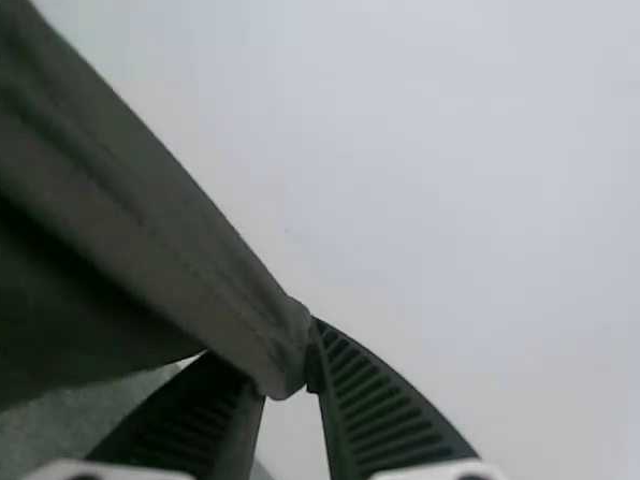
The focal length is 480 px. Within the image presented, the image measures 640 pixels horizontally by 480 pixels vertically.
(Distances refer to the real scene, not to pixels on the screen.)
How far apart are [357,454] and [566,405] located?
0.994 feet

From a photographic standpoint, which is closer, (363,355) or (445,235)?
(363,355)

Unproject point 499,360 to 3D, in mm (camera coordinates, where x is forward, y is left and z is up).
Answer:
(332, -124, -83)

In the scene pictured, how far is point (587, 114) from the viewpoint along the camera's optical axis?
0.294 m

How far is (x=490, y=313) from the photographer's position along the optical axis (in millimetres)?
327

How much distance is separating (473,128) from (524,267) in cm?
9.7

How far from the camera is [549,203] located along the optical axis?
30.7 cm

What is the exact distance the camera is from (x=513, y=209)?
1.024ft

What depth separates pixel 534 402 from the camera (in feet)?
1.091

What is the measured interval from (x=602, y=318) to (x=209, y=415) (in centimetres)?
30.1

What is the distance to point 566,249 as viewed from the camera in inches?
12.19

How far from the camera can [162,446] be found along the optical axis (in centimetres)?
8.3

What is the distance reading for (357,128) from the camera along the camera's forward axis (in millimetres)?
325

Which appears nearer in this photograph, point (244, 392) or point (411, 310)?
point (244, 392)

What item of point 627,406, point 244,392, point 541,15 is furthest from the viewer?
point 627,406

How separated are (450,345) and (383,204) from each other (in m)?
0.109

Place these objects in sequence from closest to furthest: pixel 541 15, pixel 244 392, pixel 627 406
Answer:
1. pixel 244 392
2. pixel 541 15
3. pixel 627 406

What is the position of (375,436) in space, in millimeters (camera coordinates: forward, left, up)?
(87, -10, -35)

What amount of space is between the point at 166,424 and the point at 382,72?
0.908 ft

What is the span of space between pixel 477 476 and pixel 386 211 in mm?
263

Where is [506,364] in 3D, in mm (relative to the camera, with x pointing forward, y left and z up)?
(331, -128, -85)

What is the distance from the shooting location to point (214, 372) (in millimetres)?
108

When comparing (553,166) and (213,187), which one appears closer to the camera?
(553,166)
